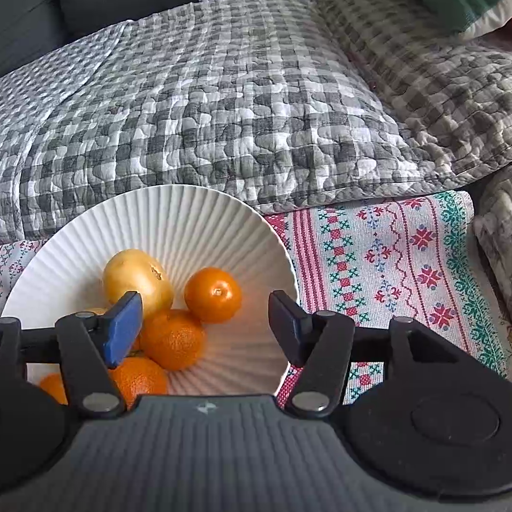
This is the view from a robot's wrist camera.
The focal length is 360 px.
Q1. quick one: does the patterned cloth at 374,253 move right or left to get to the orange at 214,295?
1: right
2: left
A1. 2

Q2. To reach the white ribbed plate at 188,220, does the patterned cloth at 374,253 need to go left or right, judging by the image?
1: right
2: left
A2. 2

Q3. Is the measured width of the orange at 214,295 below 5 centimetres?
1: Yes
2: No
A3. 1

